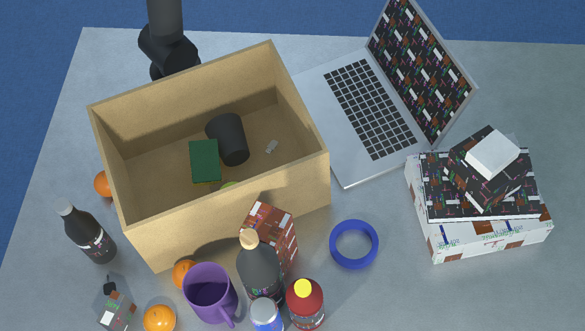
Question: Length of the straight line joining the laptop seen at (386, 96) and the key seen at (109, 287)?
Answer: ~2.4 feet

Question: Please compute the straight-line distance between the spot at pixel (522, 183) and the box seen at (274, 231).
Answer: ~1.6 feet

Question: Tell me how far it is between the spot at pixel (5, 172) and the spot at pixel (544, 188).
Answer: ~5.8 feet

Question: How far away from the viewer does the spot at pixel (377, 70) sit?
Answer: ~5.0 feet

